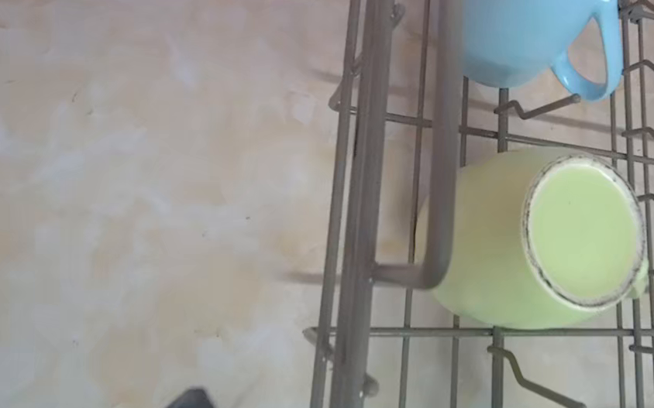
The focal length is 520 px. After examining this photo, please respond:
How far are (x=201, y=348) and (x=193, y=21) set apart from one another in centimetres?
16.5

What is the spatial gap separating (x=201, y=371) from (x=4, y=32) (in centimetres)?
18.4

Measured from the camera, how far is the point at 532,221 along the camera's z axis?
18.7 cm

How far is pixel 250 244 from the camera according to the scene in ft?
1.012

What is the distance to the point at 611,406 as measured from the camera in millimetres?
343

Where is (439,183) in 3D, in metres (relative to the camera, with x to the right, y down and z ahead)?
(0.025, -0.004, 0.111)

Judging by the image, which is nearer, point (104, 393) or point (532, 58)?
point (532, 58)

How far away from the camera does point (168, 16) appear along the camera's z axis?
30.9 centimetres

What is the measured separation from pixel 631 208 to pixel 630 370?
210 millimetres

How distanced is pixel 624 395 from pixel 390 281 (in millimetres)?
298

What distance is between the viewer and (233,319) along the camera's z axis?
0.305 metres

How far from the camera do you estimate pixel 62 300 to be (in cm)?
29.2

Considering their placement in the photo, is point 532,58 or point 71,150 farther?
point 71,150

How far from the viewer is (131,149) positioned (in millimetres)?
302

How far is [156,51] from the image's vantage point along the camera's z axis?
30.7 centimetres

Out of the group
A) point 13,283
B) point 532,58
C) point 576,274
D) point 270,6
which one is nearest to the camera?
point 576,274

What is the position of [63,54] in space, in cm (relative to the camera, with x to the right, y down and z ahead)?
(-12.8, -7.4, 29.9)

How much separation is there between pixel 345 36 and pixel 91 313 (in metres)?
0.190

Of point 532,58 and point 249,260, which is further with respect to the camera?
point 249,260

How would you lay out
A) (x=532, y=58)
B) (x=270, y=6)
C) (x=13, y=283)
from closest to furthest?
(x=532, y=58) → (x=13, y=283) → (x=270, y=6)

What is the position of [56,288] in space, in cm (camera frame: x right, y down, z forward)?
(-11.9, 3.3, 29.2)

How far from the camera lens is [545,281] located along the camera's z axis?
0.609 ft

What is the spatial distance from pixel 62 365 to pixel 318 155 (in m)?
0.149
